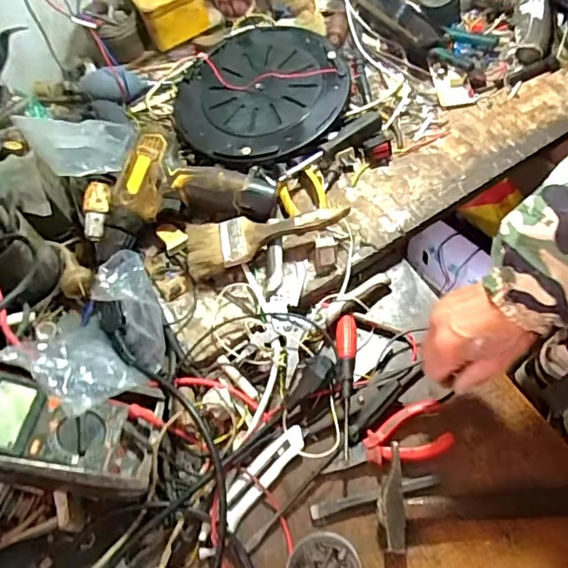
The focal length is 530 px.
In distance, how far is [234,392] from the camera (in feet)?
1.94

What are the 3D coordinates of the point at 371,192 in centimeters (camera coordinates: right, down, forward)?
(11.4, -11.9, 69.0)

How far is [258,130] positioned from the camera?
0.72 m

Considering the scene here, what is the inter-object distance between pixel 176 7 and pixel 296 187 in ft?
1.23

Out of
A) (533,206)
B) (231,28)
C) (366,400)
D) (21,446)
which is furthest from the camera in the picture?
(231,28)

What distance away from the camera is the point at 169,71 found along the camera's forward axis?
2.848 ft

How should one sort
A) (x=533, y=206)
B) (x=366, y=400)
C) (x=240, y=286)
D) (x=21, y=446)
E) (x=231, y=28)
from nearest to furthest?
(x=533, y=206)
(x=21, y=446)
(x=366, y=400)
(x=240, y=286)
(x=231, y=28)

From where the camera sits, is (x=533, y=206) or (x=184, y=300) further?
(x=184, y=300)

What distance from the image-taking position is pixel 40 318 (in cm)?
67.2

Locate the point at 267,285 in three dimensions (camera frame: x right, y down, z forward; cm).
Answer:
(-1.8, 0.2, 62.1)

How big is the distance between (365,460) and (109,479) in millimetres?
246

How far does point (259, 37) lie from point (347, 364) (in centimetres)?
54.4

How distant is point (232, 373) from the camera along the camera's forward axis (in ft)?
1.95

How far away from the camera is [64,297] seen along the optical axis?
0.68 meters

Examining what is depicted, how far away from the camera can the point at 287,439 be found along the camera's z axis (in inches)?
21.83

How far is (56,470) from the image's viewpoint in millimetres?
488

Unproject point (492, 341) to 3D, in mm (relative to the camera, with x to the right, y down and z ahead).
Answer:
(179, 49, 447)

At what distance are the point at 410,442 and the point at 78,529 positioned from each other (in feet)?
1.11

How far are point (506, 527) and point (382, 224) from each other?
1.176 ft

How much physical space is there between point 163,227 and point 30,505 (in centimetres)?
33.8

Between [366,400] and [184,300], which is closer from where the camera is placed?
[366,400]

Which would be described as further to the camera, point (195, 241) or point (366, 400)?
point (195, 241)

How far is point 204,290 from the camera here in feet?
2.11
